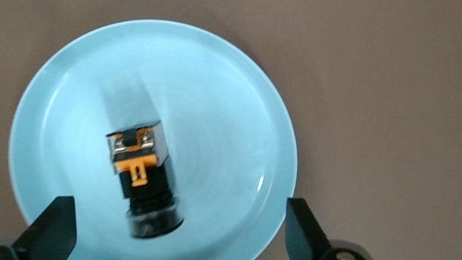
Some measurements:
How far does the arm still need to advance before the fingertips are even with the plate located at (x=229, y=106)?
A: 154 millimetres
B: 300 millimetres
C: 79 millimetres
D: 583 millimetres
C
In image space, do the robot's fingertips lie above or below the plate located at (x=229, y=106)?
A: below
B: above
A
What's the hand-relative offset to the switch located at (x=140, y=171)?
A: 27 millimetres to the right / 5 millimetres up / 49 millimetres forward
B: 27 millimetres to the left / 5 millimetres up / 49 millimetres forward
B
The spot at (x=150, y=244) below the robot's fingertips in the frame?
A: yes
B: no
A
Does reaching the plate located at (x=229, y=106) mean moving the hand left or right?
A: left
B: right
B
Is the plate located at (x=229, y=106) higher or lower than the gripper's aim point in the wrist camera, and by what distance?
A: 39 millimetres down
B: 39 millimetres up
B
